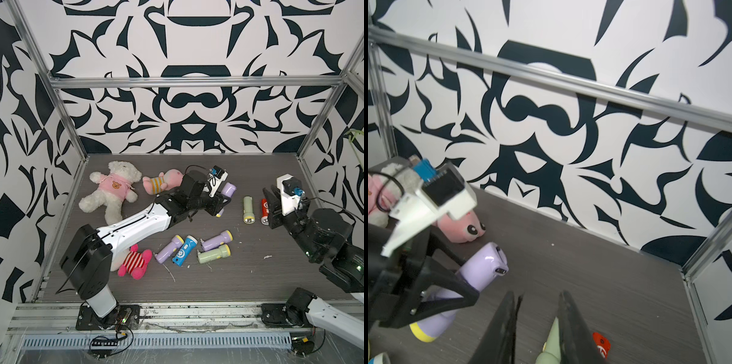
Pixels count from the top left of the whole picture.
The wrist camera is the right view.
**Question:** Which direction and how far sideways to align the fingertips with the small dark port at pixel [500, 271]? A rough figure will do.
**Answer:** Left 5 centimeters

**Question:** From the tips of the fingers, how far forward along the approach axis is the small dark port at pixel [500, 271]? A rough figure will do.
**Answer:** Around 11 centimeters

